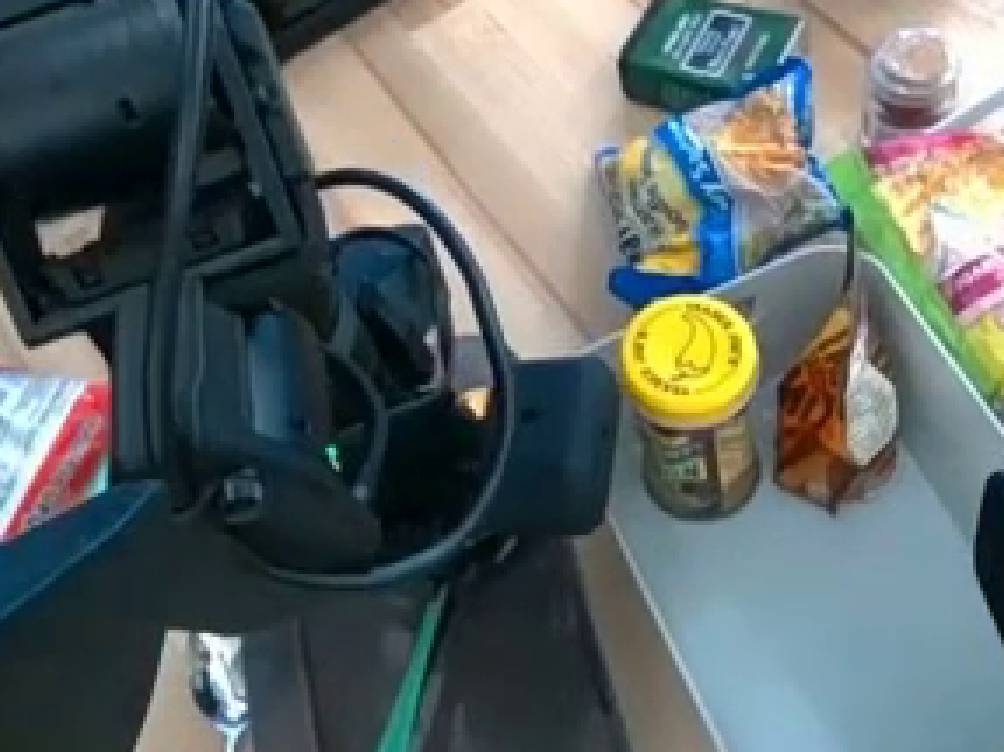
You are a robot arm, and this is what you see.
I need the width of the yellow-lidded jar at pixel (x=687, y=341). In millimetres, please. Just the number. 39
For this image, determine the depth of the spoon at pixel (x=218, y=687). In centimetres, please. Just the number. 47.8
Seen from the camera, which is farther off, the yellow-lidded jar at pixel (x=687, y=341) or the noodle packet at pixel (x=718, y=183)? noodle packet
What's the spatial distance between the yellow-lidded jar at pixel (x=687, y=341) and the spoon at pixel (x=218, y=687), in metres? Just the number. 0.246
